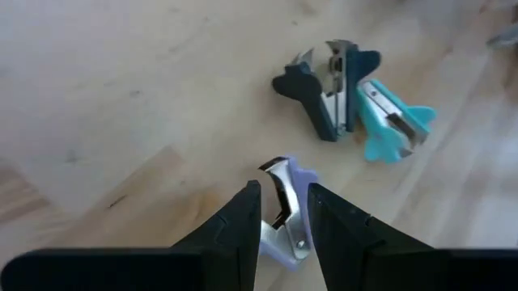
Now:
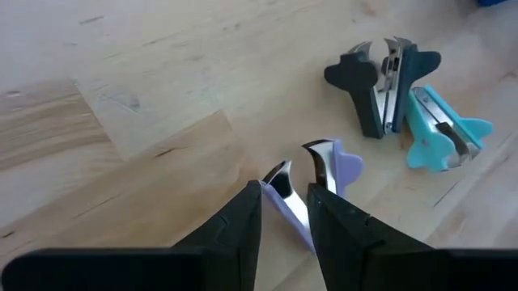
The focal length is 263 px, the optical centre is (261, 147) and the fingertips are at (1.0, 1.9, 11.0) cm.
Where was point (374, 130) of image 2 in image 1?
[328, 135]
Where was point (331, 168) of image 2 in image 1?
[291, 185]
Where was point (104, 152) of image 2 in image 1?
[48, 216]
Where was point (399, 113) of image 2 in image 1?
[350, 112]
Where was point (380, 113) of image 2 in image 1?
[332, 117]
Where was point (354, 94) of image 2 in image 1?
[305, 103]
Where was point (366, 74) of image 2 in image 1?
[311, 85]
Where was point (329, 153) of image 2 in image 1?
[286, 171]
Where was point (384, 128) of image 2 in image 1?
[338, 130]
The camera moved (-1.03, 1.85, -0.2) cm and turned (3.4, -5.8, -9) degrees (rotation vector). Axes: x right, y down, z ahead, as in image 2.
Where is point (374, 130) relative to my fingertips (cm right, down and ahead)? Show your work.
Match in image 1: (328, 135)
Lens distortion: small
Without the rotation = (328, 135) rotated by (-3.4, 5.8, 9) degrees = (357, 164)
Parallax in y = 164 - 130 = 34 px
Pixels from centre = 164 - 147 = 17 px
Depth = (focal length · move down - pixels from centre · move ahead) / parallax = (263 · 1.85 - 17 · (-0.2)) / 34 = (486.55 - (-3.4)) / 34 = 489.95 / 34 = 14.4 cm
Right of the camera = (x - centre x) · depth / focal length = (374 - 261) · 14.4 / 263 = 6.2 cm
Down from the camera = (y - centre y) · depth / focal length = (130 - 147) · 14.4 / 263 = -0.9 cm
Offset = (right, down, depth) - fingertips = (6.2, -0.9, 14.4) - (1.0, 1.9, 11.0) = (5.2, -2.8, 3.4) cm
Would closing now pinch that exact spot? no
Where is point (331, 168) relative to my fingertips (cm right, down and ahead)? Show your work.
Match in image 1: (291, 185)
Lens distortion: small
Without the rotation = (291, 185) rotated by (-3.4, 5.8, 9) degrees = (311, 208)
Parallax in y = 208 - 168 = 40 px
Pixels from centre = 208 - 147 = 61 px
Depth = (focal length · move down - pixels from centre · move ahead) / parallax = (263 · 1.85 - 61 · (-0.2)) / 40 = (486.55 - (-12.2)) / 40 = 498.75 / 40 = 12.5 cm
Right of the camera = (x - centre x) · depth / focal length = (331 - 261) · 12.5 / 263 = 3.3 cm
Down from the camera = (y - centre y) · depth / focal length = (168 - 147) · 12.5 / 263 = 1.0 cm
Offset = (right, down, depth) - fingertips = (3.3, 1.0, 12.5) - (1.0, 1.9, 11.0) = (2.3, -0.9, 1.5) cm
Would closing now pinch that exact spot? no
